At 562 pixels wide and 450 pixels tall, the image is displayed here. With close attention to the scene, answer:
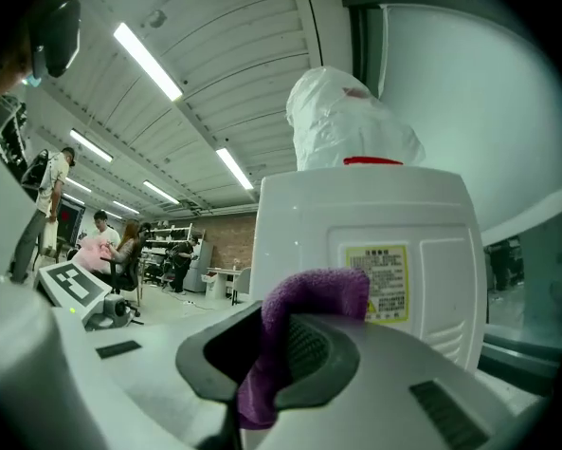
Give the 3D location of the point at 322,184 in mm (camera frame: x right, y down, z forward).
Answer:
(46, -44, 152)

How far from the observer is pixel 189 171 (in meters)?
2.884

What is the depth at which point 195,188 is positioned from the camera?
11.551ft

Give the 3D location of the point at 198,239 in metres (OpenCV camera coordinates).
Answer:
(-2.287, 0.400, 3.632)

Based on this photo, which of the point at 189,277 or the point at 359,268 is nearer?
the point at 359,268

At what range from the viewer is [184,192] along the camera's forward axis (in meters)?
3.473

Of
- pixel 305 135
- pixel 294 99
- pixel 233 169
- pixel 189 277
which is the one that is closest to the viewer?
pixel 305 135

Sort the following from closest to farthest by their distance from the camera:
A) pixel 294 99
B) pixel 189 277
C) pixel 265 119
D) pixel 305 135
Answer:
pixel 305 135 < pixel 294 99 < pixel 265 119 < pixel 189 277

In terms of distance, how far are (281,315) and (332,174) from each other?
0.481 feet

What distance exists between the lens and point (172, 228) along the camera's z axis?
155.79 inches

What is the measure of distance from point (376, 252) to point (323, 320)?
0.083 meters

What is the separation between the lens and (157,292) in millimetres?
2376

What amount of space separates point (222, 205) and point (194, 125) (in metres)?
2.873

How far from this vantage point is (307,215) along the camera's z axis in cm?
14.4

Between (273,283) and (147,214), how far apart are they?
6.800 m

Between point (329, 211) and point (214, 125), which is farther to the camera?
point (214, 125)

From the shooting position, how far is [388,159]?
0.651ft

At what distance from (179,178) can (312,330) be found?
4.187 m

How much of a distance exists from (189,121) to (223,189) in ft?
6.788

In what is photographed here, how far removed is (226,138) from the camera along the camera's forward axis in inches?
85.21

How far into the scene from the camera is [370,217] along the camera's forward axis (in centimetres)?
12.8

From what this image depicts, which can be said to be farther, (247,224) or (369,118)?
(247,224)

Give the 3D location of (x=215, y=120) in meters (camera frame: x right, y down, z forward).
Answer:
(-0.985, -1.623, 1.817)
